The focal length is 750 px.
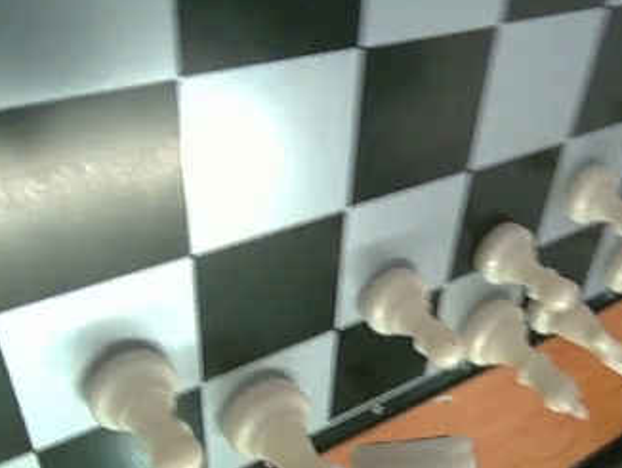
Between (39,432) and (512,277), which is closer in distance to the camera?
(39,432)

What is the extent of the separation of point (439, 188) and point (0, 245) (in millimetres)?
84

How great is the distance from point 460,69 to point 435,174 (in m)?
0.022

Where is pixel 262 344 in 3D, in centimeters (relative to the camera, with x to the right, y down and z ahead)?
(-1.0, 2.2, 15.2)

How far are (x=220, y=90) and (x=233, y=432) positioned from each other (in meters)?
0.074

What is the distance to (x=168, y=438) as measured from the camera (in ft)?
0.408

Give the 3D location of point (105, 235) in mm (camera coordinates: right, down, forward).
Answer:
(-31, 1, 119)

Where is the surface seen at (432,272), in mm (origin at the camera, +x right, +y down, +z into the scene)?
(28, 9, 171)

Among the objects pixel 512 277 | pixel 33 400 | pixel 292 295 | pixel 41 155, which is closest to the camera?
pixel 41 155

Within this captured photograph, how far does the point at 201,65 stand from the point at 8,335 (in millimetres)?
50

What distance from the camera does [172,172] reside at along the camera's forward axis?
11.9 centimetres

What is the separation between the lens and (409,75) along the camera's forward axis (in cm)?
13.5

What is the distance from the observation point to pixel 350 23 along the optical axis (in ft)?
0.402

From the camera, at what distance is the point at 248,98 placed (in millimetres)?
120

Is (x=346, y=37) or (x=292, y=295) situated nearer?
(x=346, y=37)

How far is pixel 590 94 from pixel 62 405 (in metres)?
0.128

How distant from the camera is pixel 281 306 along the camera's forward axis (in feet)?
0.489

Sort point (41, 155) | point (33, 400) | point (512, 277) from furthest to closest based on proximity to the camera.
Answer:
point (512, 277) > point (33, 400) > point (41, 155)

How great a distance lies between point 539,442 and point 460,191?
200 millimetres

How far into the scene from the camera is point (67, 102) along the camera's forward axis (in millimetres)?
105

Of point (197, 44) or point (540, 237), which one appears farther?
point (540, 237)

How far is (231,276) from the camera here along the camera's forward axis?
0.451ft

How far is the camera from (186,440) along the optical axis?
124 millimetres
